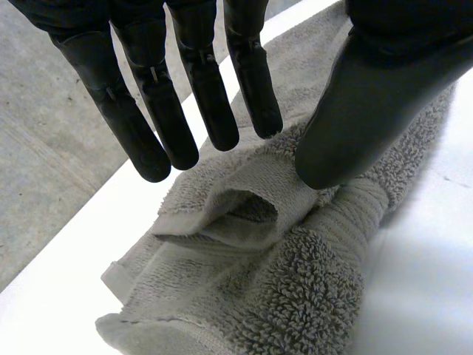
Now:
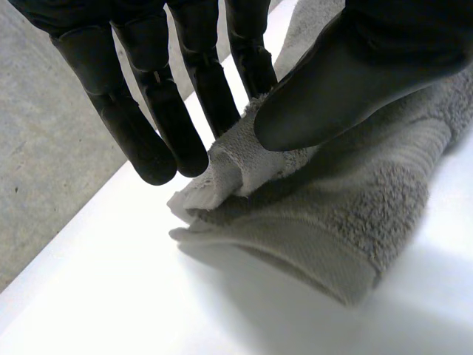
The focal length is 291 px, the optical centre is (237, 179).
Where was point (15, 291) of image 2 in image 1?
out of view
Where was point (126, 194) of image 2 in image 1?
[69, 256]
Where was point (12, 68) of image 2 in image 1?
out of view
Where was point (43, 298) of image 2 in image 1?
out of view
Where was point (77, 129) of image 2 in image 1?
[18, 182]
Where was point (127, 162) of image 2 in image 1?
[77, 214]
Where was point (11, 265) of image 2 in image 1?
out of view
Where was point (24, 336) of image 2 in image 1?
out of view
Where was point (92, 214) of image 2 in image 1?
[30, 279]
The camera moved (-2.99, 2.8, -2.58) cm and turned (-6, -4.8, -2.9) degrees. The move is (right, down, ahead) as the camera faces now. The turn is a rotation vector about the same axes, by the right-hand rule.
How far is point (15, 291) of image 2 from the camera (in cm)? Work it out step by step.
In image 1: out of view, so can't triangulate
Estimated depth ≈ 45.0 cm
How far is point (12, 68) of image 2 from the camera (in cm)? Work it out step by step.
In image 1: out of view, so can't triangulate
Estimated depth ≈ 46.9 cm
